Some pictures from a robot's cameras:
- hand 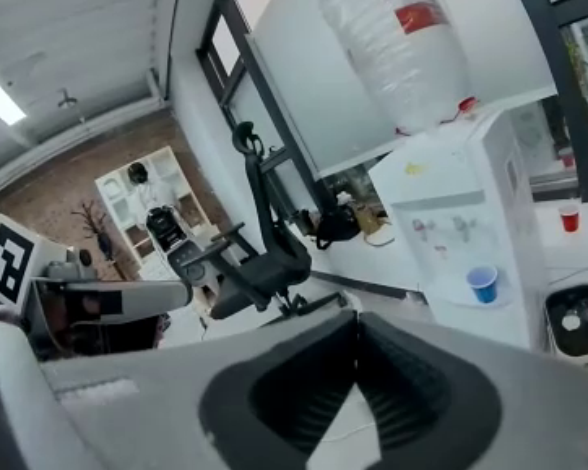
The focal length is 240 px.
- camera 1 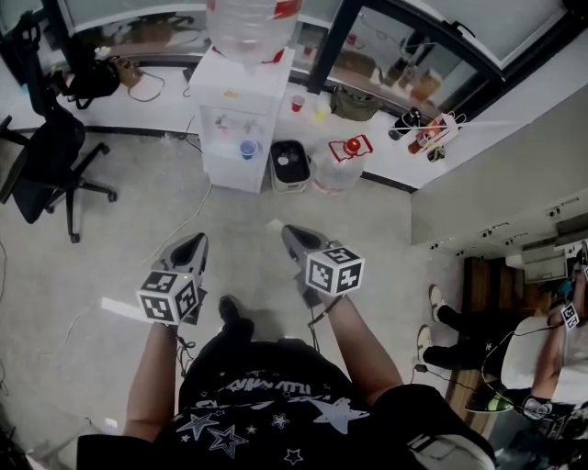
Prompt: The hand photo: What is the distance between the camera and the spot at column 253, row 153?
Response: 119.2 cm

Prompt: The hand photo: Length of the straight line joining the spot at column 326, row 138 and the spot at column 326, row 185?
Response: 44.4 cm

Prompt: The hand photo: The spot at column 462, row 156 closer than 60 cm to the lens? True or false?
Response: True

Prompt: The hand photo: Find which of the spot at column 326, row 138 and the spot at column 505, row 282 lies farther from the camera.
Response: The spot at column 326, row 138

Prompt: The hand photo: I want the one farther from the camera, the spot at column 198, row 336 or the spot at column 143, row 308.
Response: The spot at column 198, row 336

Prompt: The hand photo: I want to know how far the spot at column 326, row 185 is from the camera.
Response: 189.2 cm

